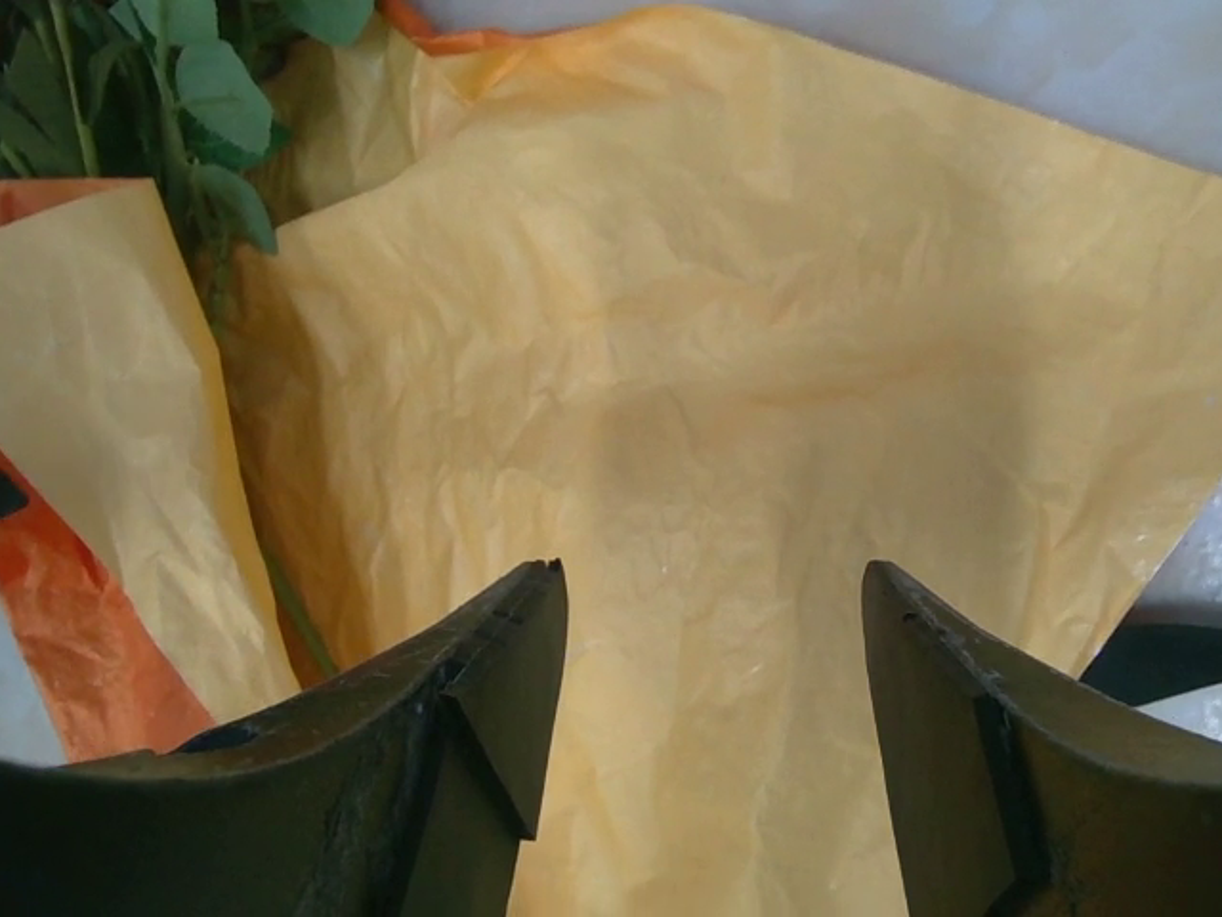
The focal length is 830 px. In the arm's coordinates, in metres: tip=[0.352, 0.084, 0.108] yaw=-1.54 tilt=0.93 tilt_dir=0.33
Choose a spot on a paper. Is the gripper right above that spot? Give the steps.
Paper: pixel (737, 319)
Spot straight below the gripper: (833, 537)
Gap right in the image ≈ -0.028 m
Gap up in the image ≈ 0.062 m
Image right, in the arm's axes = (cos(yaw), sin(yaw)) = (cos(-1.54), sin(-1.54)) = (0.031, -1.000)
Image up, in the arm's axes = (-sin(yaw), cos(yaw)) = (1.000, 0.031)
Move = gap right * image right + gap up * image up = -0.028 * (0.031, -1.000) + 0.062 * (1.000, 0.031) = (0.061, 0.030) m
Target = tip + move = (0.352, 0.084) + (0.061, 0.030) = (0.413, 0.114) m
Length of the move = sqrt(0.061^2 + 0.030^2) = 0.068 m
Lined up (within 0.02 m)? 0.068 >= 0.02, so no
